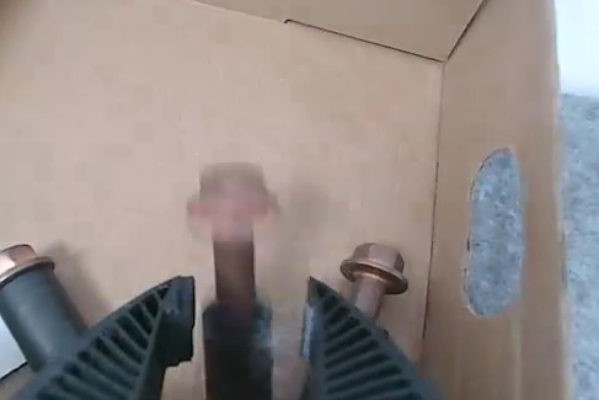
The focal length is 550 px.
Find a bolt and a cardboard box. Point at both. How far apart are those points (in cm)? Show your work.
Bolt: at (374, 266), depth ~ 16.9 cm
Cardboard box: at (43, 91), depth ~ 20.0 cm
Gap in the image plane ~ 12.7 cm
Depth gap = 20.0 - 16.9 = 3.1 cm
Total distance = sqrt(gap in the image plane**2 + depth gap**2) = sqrt(12.7**2 + 3.1**2) = 13.1 cm
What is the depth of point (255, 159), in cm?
19.9
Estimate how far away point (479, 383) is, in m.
0.139
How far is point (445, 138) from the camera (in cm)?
20.4
